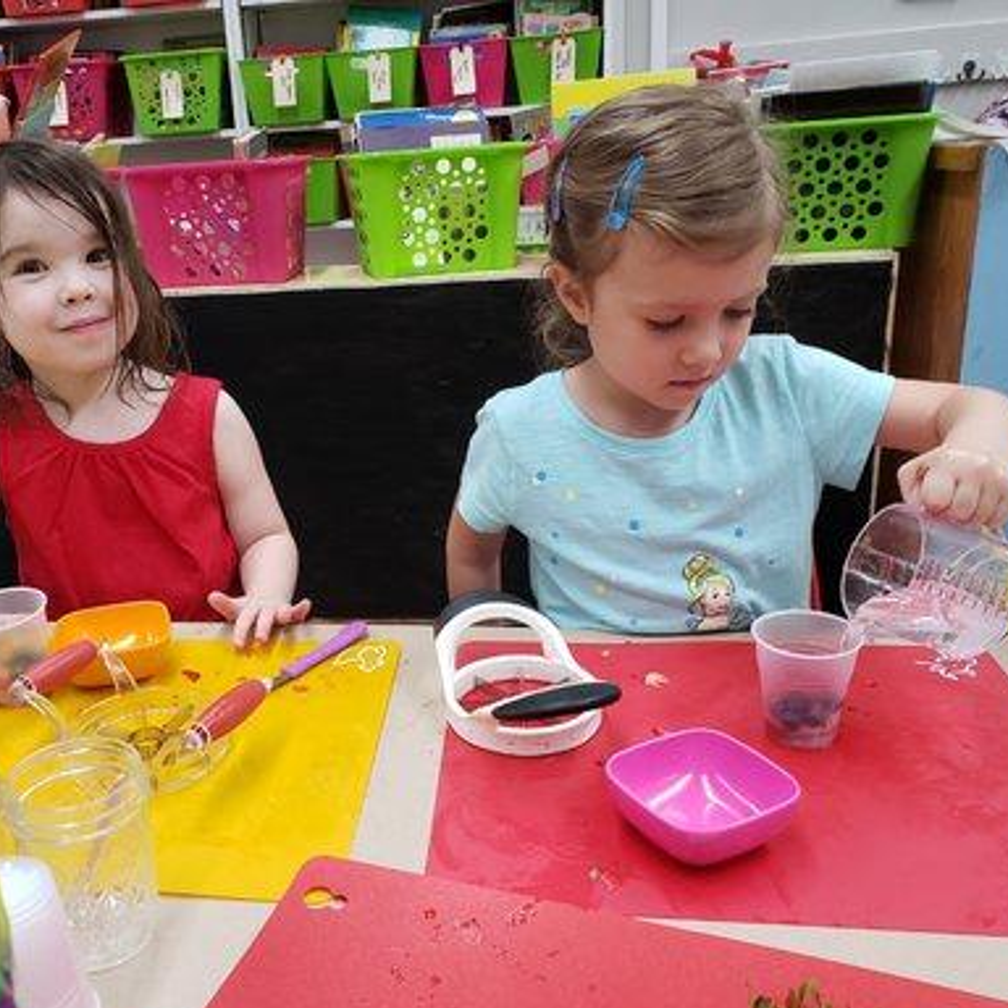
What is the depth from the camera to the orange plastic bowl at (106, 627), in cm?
102.3
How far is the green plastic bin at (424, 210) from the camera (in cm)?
168.8
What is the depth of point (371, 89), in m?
3.383
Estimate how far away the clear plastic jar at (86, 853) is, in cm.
64.3
